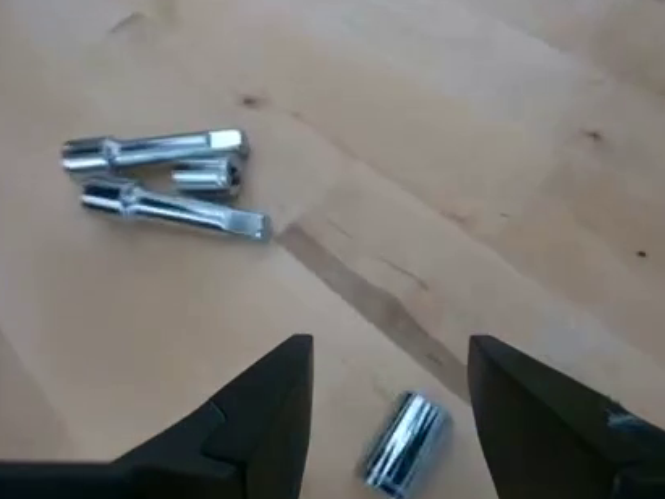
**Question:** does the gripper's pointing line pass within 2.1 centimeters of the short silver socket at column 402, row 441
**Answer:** nope

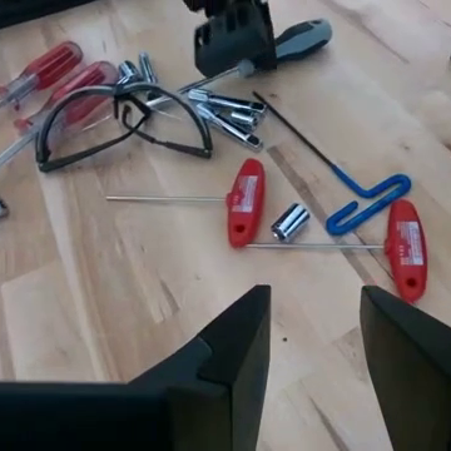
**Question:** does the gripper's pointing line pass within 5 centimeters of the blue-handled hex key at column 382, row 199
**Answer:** nope

